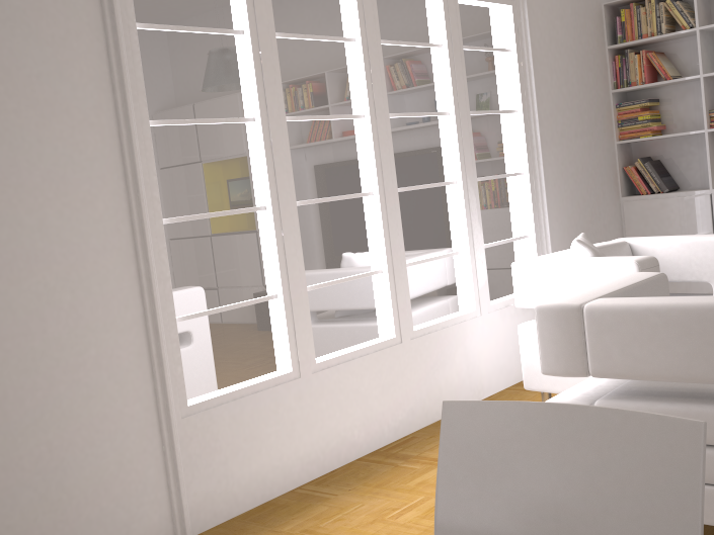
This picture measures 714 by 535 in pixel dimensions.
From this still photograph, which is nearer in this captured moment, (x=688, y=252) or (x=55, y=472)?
(x=55, y=472)

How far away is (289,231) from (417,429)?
56.1 inches

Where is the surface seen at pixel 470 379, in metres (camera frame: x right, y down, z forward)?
(0.66, 0.66, 5.29)

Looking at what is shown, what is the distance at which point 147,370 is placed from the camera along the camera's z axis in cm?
351

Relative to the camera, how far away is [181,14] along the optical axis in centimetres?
377

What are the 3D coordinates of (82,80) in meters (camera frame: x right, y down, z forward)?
(-1.03, -0.70, 3.32)

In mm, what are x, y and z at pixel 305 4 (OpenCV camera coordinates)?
(-253, -1283, 4371)

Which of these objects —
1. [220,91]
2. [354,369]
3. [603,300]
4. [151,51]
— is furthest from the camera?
[354,369]

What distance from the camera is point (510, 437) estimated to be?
5.29 feet

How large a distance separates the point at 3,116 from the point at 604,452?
241 cm

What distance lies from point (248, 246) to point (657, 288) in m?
1.73

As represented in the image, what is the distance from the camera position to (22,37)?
3135 mm

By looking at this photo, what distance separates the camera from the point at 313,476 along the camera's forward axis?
13.9 ft

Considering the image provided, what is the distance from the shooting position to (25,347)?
10.2 feet

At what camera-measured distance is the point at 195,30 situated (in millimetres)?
3815

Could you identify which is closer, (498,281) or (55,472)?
(55,472)

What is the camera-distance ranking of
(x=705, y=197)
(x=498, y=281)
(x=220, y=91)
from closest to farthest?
1. (x=220, y=91)
2. (x=498, y=281)
3. (x=705, y=197)

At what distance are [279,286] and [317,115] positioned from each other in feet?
2.93

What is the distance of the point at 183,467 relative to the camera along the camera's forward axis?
3.63 metres

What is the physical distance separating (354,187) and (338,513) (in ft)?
5.51

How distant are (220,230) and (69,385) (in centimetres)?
100

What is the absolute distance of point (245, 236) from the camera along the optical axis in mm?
4009
